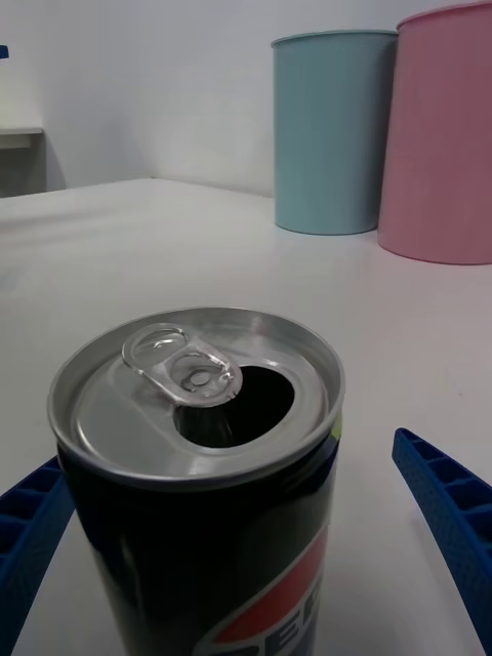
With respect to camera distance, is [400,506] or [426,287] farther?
[426,287]

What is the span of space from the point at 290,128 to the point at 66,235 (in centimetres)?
33.3

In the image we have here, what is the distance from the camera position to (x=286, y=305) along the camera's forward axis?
1.110 ft

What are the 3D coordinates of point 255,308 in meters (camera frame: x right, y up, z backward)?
(0.012, 0.019, -0.338)

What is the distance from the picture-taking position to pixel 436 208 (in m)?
0.41

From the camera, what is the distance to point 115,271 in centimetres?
42.7

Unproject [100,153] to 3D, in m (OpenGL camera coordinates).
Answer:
(-0.425, 0.538, -1.208)

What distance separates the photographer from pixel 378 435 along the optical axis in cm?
20.1

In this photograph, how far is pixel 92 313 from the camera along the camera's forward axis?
1.099 feet

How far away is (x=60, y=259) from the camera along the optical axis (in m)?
0.46

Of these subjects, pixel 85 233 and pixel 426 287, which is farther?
pixel 85 233

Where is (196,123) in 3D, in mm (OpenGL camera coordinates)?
(-98, 445, -858)

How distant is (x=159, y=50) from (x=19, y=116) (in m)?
1.04

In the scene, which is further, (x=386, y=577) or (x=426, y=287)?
(x=426, y=287)

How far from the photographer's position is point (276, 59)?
475 millimetres

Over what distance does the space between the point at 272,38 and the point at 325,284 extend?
51.7 cm

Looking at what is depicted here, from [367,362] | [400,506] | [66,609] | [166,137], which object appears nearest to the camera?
[66,609]

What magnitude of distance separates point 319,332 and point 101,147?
1.15 m

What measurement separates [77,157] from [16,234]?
911 mm

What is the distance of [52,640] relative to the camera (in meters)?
0.12

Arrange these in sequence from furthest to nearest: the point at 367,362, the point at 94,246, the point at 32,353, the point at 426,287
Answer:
1. the point at 94,246
2. the point at 426,287
3. the point at 32,353
4. the point at 367,362

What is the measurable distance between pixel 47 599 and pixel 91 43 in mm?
1290

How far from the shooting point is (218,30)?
72.8cm
